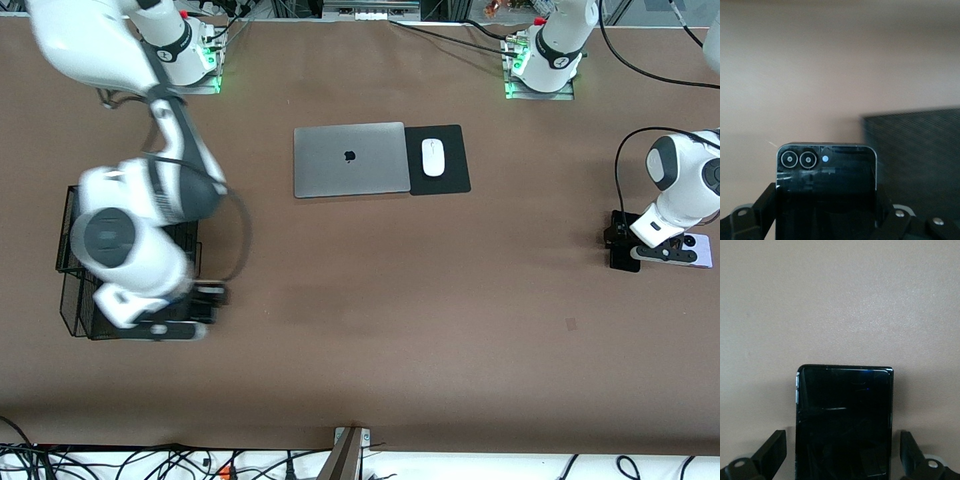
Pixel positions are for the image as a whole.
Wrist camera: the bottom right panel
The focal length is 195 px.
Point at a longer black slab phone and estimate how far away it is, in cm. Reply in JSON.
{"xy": [843, 412], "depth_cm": 13.9}
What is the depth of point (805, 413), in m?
0.140
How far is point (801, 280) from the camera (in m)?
0.149
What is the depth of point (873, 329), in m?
0.147
